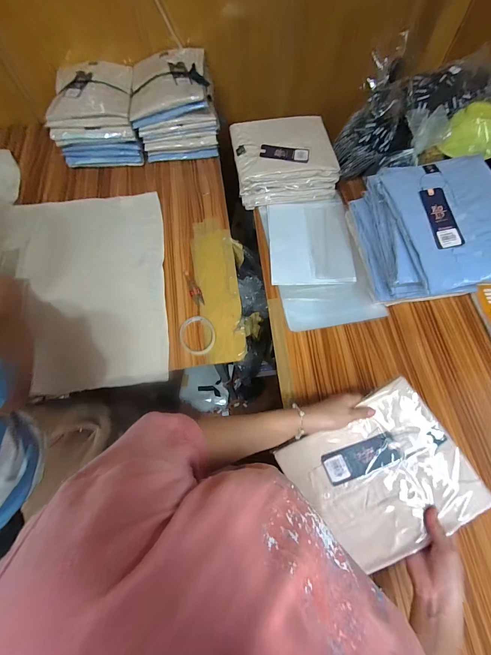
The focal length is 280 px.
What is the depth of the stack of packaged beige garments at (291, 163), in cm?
76.9
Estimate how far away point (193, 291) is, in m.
0.686
